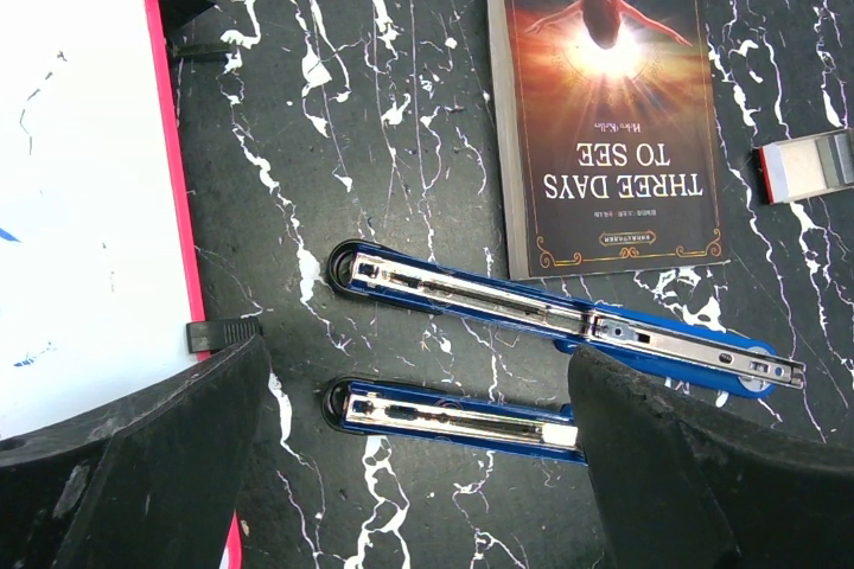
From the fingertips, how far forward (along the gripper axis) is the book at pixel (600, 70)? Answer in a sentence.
Moving straight along its axis, the tool tip reaches the level of the book at pixel (600, 70) after 20.8 centimetres.
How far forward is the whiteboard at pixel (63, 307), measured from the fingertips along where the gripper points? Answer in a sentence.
Along where the gripper points, the separation between its tips and the whiteboard is 3.0 centimetres.
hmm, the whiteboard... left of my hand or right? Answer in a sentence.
The whiteboard is positioned to the gripper's left.
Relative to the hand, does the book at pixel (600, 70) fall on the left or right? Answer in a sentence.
The side of the gripper that the book at pixel (600, 70) is on is the right.
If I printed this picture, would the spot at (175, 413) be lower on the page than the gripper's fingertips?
Yes.
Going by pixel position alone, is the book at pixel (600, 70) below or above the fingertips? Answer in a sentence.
In the picture, the book at pixel (600, 70) is above the fingertips.
